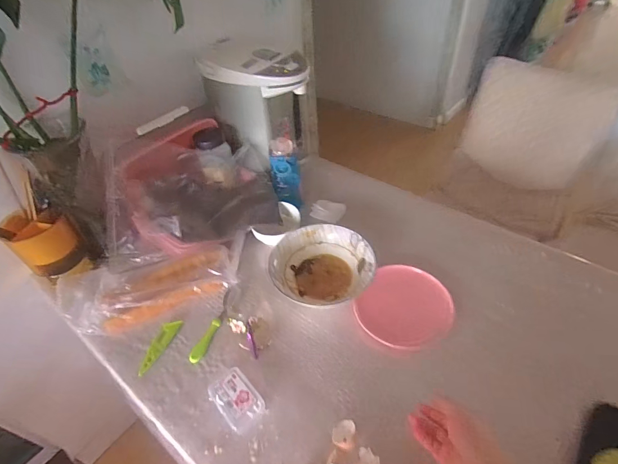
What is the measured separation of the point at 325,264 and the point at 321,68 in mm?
1827

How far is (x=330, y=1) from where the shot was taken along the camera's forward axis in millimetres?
2010

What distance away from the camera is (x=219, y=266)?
750 mm

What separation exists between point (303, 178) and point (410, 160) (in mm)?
1278

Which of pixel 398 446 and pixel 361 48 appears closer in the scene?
pixel 398 446

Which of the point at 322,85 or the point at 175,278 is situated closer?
the point at 175,278

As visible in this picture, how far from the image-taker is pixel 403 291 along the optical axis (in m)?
0.655

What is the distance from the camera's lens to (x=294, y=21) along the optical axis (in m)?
1.114

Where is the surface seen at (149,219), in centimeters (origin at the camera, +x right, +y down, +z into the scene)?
(-36.4, -2.8, 81.6)

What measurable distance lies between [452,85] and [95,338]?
8.196ft

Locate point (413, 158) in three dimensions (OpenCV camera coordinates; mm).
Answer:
(613, -431, 2093)

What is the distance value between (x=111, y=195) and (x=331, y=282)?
49.0 centimetres

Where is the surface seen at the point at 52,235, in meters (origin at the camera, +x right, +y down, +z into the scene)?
(-0.529, 0.008, 0.735)

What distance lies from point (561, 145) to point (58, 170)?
4.559 feet

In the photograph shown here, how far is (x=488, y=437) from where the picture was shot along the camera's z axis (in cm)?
37.7

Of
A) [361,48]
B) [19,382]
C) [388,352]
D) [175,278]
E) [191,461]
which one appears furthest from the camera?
[361,48]

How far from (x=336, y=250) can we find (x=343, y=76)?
6.103 feet

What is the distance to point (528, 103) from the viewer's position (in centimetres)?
115.6

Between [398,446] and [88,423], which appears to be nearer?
[398,446]

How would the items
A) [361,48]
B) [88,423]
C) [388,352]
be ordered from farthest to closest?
[361,48] > [88,423] > [388,352]

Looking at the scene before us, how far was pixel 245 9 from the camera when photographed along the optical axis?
3.080 ft

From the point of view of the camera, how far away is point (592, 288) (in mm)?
691

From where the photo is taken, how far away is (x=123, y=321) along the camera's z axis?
0.693 m
